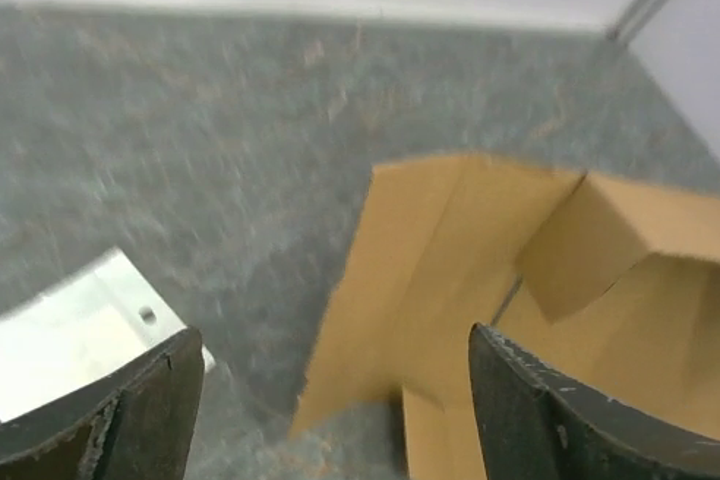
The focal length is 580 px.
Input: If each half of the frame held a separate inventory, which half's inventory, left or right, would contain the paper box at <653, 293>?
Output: right
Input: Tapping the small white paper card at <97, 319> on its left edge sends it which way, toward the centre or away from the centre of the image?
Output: toward the centre
